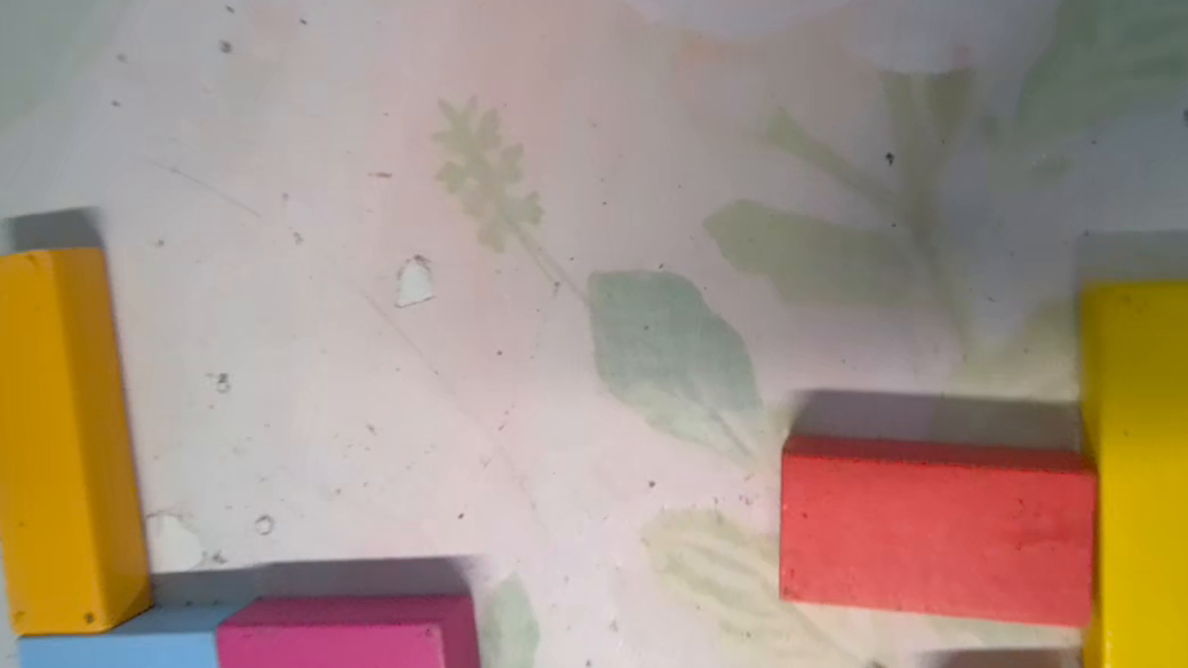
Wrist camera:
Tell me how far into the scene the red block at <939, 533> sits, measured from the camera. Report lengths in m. 0.152 metres
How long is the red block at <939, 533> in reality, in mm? 60 millimetres
